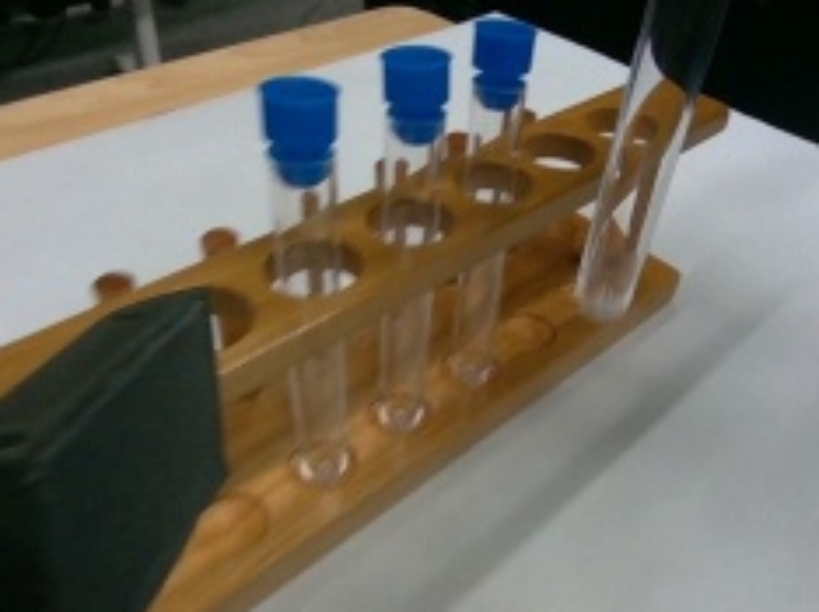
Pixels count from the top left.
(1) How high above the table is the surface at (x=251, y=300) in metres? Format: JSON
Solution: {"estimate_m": 0.086}
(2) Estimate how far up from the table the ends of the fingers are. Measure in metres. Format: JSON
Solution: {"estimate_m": 0.117}
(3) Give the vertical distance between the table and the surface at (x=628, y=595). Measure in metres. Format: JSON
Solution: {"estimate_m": 0.000}
